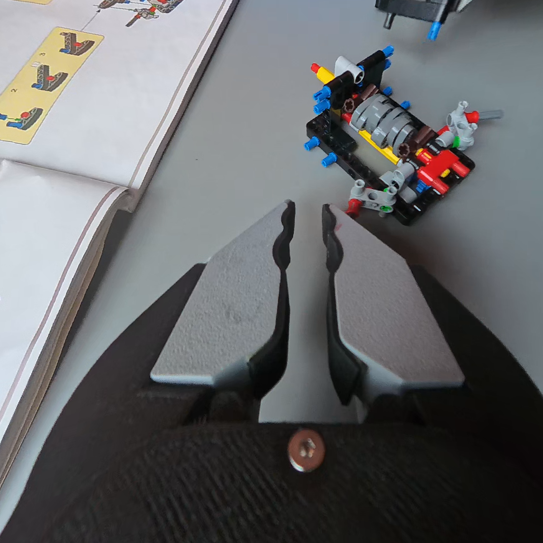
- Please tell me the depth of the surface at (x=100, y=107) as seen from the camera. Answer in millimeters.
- 204 mm
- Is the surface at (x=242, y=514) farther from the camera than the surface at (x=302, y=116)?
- no
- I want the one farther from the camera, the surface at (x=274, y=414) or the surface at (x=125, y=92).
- the surface at (x=125, y=92)
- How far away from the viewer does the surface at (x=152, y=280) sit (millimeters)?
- 174 mm
